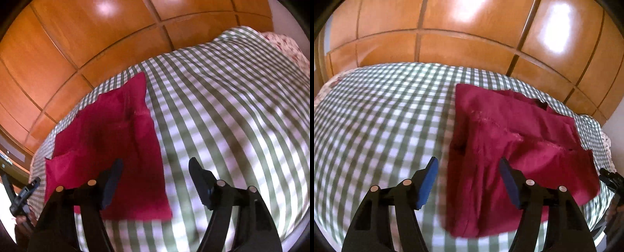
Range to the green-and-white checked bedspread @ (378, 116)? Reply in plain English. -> 19.1 cm from the camera.
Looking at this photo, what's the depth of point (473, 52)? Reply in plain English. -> About 38.0 cm from the camera.
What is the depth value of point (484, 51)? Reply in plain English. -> Roughly 37.6 cm from the viewpoint.
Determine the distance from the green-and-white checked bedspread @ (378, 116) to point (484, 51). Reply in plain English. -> 40.3 cm or so.
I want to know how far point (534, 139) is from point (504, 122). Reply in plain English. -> The distance is about 6.9 cm.
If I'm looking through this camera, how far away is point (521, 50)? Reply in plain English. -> It's roughly 35.7 cm from the lens.
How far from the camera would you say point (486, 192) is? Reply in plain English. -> Depth: 14.0 cm.
